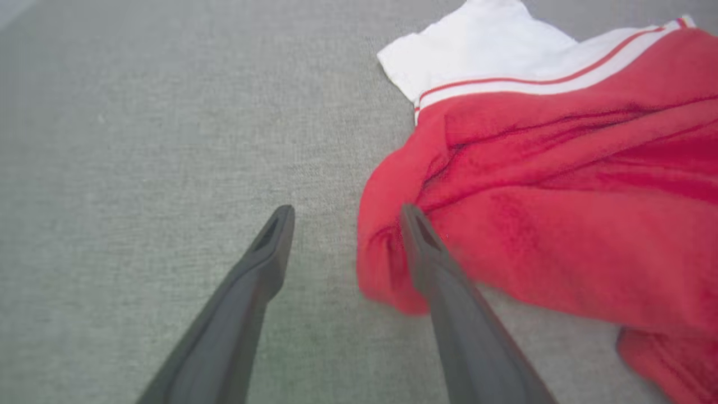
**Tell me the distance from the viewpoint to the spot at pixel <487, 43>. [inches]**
7.5 inches

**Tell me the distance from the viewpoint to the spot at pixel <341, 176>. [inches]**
5.7 inches

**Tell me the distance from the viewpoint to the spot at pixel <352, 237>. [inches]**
5.2 inches

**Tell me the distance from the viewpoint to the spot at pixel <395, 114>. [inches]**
6.4 inches

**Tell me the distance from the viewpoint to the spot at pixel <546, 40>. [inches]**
7.7 inches

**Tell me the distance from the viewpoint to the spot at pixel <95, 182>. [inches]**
5.7 inches

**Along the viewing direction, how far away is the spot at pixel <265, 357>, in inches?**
4.5 inches

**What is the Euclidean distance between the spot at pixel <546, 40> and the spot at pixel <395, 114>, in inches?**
5.5 inches

